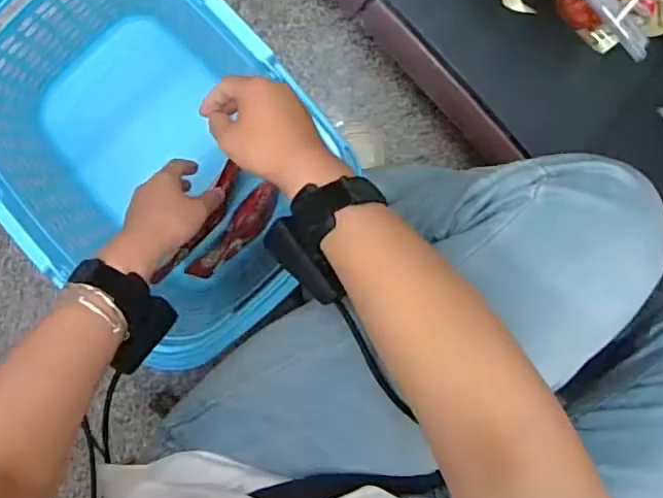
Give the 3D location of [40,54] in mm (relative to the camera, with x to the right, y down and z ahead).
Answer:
(-375, -240, 730)

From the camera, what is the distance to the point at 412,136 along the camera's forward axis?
2.992 ft

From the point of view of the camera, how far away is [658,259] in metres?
0.432

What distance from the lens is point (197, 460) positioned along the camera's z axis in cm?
44.6

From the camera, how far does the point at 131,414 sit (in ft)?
2.969

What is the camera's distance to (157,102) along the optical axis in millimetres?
904

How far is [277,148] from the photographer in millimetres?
435

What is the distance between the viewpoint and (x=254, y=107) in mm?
453

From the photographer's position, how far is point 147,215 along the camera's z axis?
0.522m

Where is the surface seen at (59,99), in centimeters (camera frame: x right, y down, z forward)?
(-38.5, -20.3, 82.4)

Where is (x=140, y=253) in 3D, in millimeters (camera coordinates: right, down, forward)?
(-148, 6, 483)

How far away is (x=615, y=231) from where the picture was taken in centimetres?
42.0
